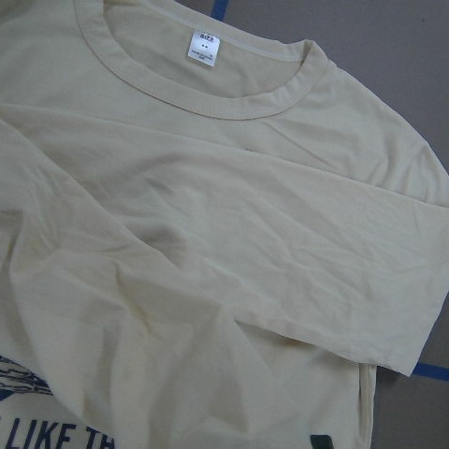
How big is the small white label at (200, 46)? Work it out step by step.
Actual span: about 2.1 cm
Opposite edges: (190, 44), (217, 51)
Span in pixels = sqrt((217 - 190)^2 + (51 - 44)^2) = 28 px
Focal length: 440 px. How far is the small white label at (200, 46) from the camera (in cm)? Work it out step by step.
Distance from the camera = focal length * actual span / span in pixels = 440 * 2.1 / 28 = 33.0 cm
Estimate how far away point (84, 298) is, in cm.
25.6
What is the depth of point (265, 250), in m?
0.31
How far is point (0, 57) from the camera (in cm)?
27.6
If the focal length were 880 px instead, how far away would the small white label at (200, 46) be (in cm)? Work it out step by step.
Distance from the camera = focal length * actual span / span in pixels = 880 * 2.1 / 28 = 66.0 cm
